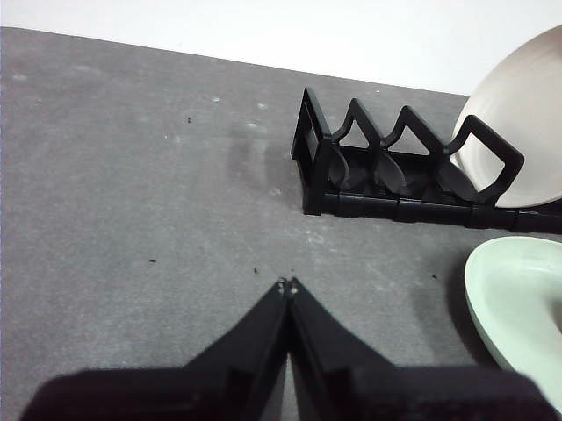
The image puts the point at column 220, row 158 at a depth of 0.41 m.
Weighing the point at column 46, row 220 against the point at column 365, row 67 for camera distance, the nearer is the point at column 46, row 220.
The point at column 136, row 125 has a depth from the camera of 0.43 m.
The point at column 255, row 296 lies at a distance from the point at column 206, row 293 of about 0.03 m.
Depth comparison of the point at column 423, row 189 and the point at column 255, row 296: the farther is the point at column 423, row 189.
